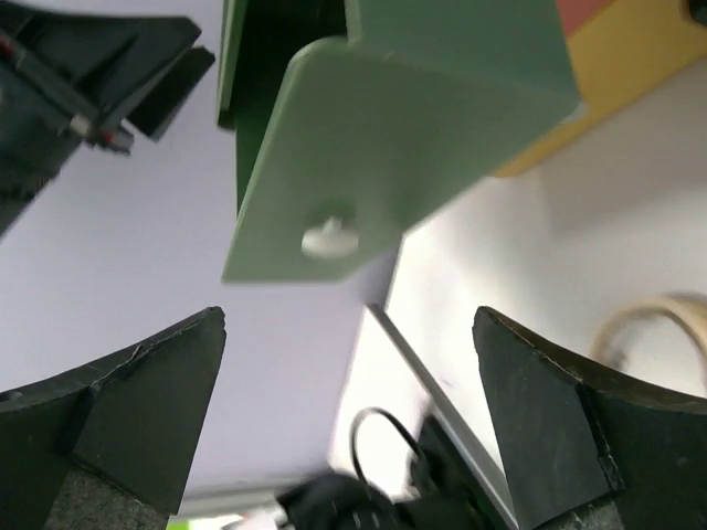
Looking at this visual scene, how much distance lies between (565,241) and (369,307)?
331 mm

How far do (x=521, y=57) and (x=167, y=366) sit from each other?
0.110 m

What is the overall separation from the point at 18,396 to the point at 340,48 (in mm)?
85

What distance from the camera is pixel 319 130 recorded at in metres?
0.106

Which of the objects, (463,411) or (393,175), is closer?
(393,175)

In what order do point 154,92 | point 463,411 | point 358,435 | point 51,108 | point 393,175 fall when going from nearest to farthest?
point 393,175, point 51,108, point 154,92, point 463,411, point 358,435

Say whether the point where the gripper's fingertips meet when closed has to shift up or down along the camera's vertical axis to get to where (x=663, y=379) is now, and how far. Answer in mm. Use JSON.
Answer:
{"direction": "down", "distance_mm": 41}

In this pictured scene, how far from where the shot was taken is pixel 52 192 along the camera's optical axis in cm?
41.9

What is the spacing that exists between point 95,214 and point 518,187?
406 millimetres

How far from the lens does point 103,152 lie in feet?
1.375

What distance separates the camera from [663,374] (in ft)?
0.719

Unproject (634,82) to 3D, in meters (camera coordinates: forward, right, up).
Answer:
(0.235, 0.149, 0.099)

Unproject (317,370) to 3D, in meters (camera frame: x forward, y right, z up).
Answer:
(0.607, -0.063, -0.151)

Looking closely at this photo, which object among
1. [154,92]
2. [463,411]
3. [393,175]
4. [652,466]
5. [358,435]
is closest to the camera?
[652,466]

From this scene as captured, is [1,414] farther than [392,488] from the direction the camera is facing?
No

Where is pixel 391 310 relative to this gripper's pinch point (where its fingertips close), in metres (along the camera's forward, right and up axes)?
(0.384, 0.041, -0.041)

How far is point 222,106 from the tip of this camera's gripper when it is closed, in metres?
0.166

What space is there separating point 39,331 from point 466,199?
469mm

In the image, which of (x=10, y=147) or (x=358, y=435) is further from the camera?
(x=358, y=435)

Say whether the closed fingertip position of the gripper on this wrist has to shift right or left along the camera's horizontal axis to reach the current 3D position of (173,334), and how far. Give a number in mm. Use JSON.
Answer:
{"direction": "left", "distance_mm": 45}

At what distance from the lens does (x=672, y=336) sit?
216mm

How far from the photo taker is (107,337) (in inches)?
19.34

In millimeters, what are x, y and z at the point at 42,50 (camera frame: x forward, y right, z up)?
(243, -182, 121)

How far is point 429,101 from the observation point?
99 mm

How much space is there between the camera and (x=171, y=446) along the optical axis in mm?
108

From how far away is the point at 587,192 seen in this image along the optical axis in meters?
0.272

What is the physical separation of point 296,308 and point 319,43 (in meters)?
0.495
